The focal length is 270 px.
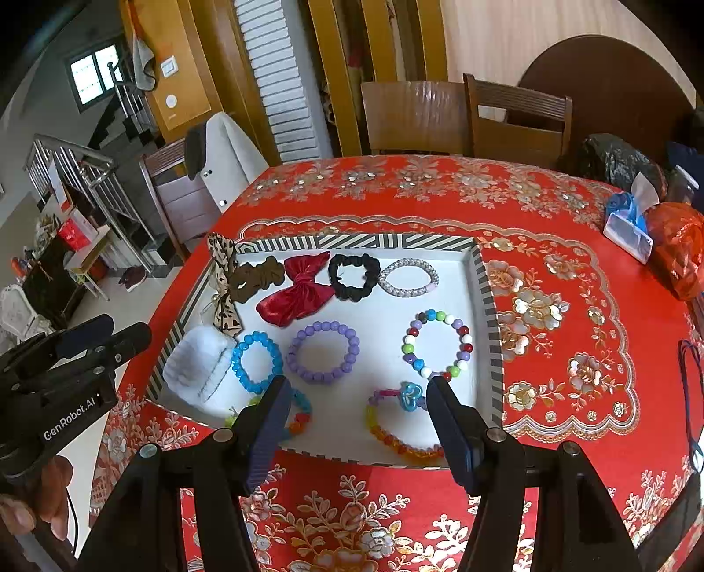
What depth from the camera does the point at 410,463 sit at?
0.592 ft

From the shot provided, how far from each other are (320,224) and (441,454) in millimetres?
333

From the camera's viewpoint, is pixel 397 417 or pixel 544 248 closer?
pixel 397 417

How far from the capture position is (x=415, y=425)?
0.657ft

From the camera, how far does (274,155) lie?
981 millimetres

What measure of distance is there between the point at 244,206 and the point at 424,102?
2.259 feet

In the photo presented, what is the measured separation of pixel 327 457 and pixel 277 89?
113.0 cm

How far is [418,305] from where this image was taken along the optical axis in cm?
26.7

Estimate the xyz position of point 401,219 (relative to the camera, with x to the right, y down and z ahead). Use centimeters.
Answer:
(6.4, -13.0, 36.1)

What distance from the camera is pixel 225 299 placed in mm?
288

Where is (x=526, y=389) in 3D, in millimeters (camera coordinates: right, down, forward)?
(152, 69, 200)

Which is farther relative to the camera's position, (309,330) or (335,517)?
(309,330)

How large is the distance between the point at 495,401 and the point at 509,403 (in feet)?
0.125

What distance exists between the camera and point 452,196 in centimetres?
38.3

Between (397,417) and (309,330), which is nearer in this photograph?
(397,417)

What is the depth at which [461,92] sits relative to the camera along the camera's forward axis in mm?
599

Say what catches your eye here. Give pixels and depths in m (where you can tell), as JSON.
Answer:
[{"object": "black scrunchie", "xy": [354, 277], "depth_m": 0.302}, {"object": "orange bag", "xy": [676, 251]}, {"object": "tissue pack", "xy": [627, 226]}, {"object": "red bow", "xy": [301, 293], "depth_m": 0.276}]

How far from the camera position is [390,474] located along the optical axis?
18.2cm
